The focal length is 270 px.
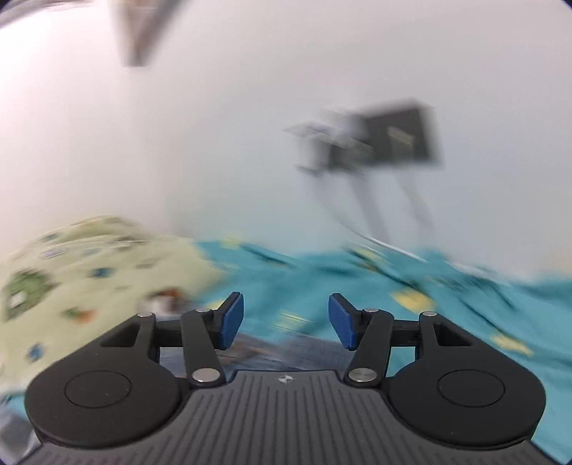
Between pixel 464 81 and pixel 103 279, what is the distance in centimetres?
77.8

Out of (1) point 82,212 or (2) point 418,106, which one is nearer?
(2) point 418,106

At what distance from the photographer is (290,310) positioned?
1.224ft

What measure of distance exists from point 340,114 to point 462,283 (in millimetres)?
305

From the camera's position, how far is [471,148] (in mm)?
273

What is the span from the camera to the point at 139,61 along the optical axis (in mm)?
706

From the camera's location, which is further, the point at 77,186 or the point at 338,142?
the point at 77,186

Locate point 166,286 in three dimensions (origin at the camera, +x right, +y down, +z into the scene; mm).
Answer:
(-229, 99, 458)

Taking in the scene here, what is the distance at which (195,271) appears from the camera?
0.488 metres

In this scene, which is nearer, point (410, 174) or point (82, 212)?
point (410, 174)

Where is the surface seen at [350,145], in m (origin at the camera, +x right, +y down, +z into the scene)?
(0.098, -0.139, 0.395)

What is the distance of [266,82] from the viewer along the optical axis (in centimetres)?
43.8

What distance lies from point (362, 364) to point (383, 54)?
373 millimetres

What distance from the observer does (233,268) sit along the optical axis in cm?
55.9

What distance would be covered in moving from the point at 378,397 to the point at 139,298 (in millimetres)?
500

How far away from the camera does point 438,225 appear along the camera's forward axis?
0.356 m

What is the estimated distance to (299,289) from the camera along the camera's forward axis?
402 mm

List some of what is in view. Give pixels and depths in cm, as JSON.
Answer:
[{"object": "wall", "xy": [488, 149], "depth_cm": 25.6}]
